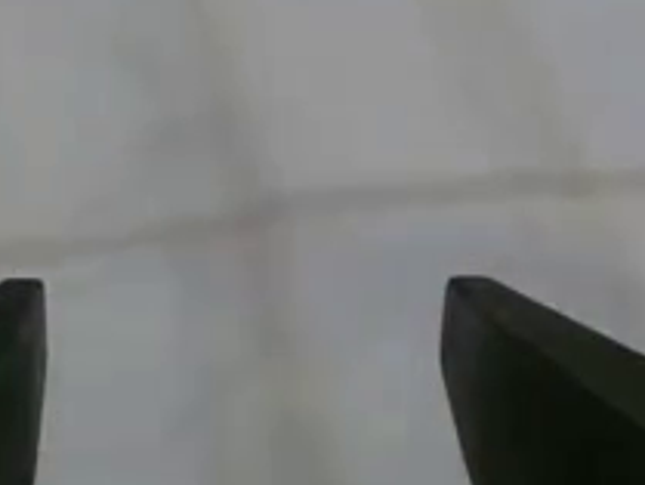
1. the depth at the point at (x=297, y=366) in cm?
19.3 cm.
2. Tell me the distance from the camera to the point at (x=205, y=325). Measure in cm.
19.4 cm.
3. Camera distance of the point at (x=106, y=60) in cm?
21.3 cm.
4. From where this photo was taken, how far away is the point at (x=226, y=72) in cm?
21.4 cm.
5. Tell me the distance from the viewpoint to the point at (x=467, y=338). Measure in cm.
10.6 cm.
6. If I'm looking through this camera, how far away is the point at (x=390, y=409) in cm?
19.1 cm.
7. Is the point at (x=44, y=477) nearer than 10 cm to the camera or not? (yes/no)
No.
